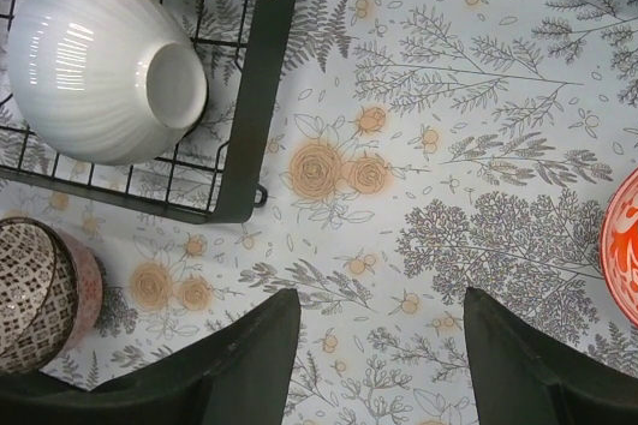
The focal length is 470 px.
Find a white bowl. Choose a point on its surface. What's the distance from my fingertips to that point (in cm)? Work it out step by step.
Where the fingertips would meet: pixel (380, 298), depth ~ 14.9 cm
White bowl: pixel (108, 76), depth ~ 26.3 cm
Forward = object depth - fingertip depth = 26.3 - 14.9 = 11.4 cm
Right of the fingertips ~ -15.4 cm
Down from the fingertips ~ -11.0 cm
Straight-line distance = sqrt(forward**2 + right**2 + down**2) = sqrt(11.4**2 + (-15.4)**2 + (-11.0)**2) = 22.1 cm
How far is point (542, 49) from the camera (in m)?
0.311
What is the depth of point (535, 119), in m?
0.314
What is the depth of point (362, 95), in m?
0.341
